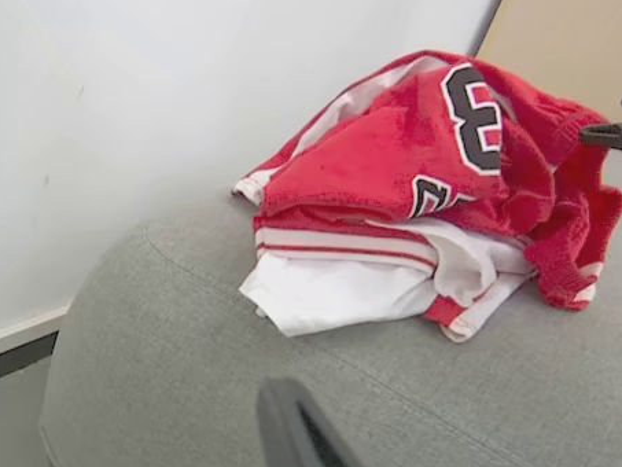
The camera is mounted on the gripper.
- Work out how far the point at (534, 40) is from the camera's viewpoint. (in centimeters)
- Maybe 164.2 centimeters.
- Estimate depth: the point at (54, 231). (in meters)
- That's 0.750 meters.
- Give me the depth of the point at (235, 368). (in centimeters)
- Close to 43.9 centimeters.
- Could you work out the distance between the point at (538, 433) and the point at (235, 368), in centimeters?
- approx 17.6 centimeters
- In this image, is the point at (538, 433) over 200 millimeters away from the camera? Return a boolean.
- true
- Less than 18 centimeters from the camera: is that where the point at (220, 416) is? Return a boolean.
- false
